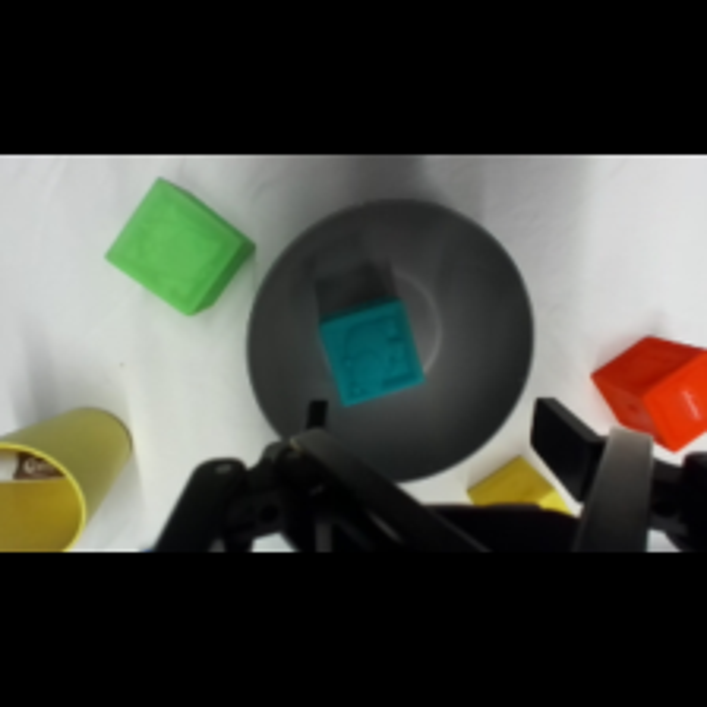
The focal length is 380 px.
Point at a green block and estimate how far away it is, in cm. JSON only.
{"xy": [175, 247], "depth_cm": 21.1}
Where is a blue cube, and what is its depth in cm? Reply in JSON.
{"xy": [370, 351], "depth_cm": 24.4}
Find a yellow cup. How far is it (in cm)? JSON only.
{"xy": [89, 446], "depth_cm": 24.2}
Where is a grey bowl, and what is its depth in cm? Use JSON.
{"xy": [468, 304], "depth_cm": 27.3}
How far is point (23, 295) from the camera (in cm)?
26.2
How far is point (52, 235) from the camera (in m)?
0.255
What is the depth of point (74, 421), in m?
0.253
